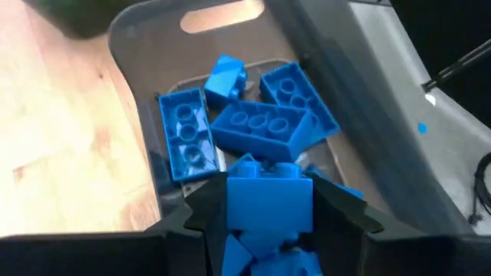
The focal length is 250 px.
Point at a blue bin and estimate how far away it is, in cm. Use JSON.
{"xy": [138, 46], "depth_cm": 15.6}
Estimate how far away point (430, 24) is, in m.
1.11
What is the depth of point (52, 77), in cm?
21.6
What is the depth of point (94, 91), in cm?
21.4
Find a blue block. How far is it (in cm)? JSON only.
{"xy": [268, 201], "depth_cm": 8.8}
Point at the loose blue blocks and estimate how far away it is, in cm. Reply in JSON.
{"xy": [264, 126], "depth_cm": 16.4}
